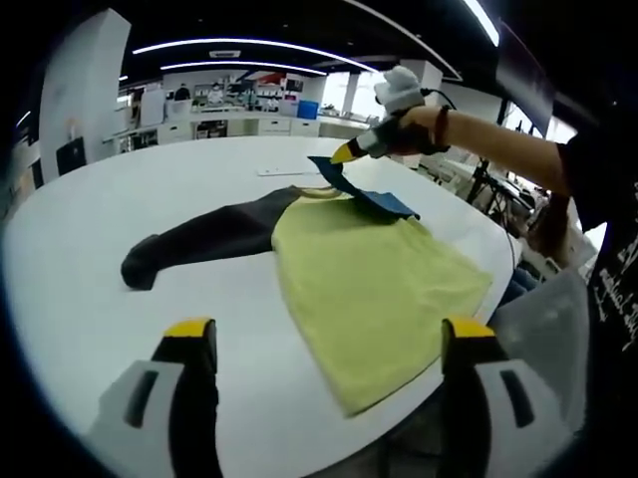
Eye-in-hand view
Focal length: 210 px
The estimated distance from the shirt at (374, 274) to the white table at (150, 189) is 56.9 centimeters.
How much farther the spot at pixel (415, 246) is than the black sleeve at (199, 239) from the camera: 12.4 centimeters.
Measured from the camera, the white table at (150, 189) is 39.7 centimeters away.
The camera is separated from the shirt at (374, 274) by 29.9 centimeters.
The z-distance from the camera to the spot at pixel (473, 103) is 308.7 centimeters.
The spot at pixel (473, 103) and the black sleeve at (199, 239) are 526.8 centimeters apart.
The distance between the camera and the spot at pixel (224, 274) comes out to 24.8 centimeters.
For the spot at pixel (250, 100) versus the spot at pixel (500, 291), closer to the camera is the spot at pixel (500, 291).
